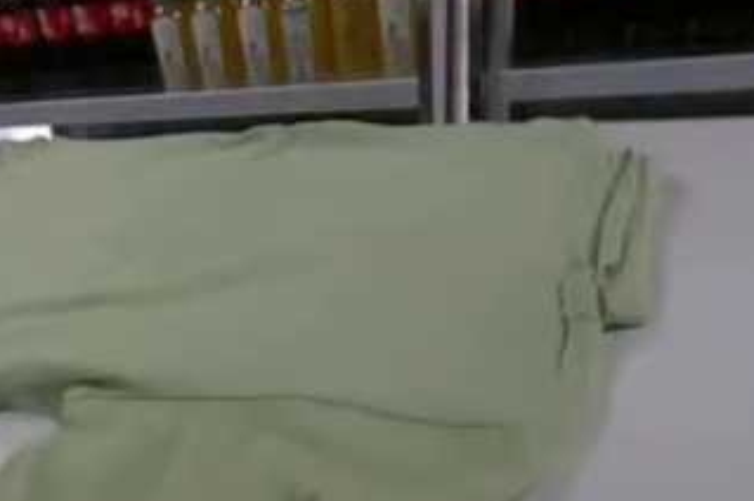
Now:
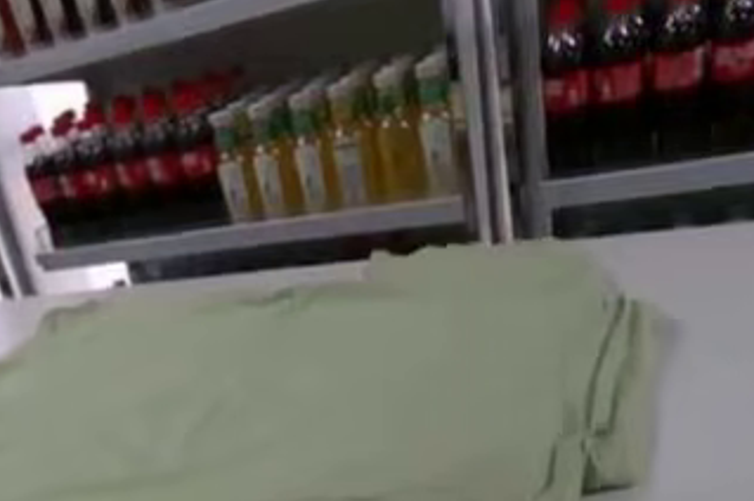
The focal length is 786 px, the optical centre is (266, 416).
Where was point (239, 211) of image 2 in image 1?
[174, 76]
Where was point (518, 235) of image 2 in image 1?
[476, 122]
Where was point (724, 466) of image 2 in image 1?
[699, 386]
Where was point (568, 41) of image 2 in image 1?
out of view
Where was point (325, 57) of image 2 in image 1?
out of view
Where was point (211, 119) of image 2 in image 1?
out of view
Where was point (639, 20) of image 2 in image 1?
out of view
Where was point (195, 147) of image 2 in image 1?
out of view
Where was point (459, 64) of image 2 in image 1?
out of view
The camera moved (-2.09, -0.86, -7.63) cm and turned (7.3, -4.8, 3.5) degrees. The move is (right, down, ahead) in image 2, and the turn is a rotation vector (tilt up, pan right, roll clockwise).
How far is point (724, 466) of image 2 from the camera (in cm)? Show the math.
Same point in image 1: (699, 386)
Lens distortion: small
Without the rotation = (699, 386) rotated by (-7.3, 4.8, -3.5) degrees = (790, 457)
Parallax in x = 790 − 724 = 66 px
Pixels from centre = 790 − 266 = 524 px
Depth = (focal length × move right − pixels from centre × move ahead) ÷ parallax = (786 × (-2.09) − 524 × (-7.63)) ÷ 66 = (-1642.74 − (-3998.12)) ÷ 66 = 2355.38 ÷ 66 = 35.7 cm
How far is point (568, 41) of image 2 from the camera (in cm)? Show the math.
Same point in image 1: out of view, so can't triangulate
Depth by eye ≈ 107.0 cm
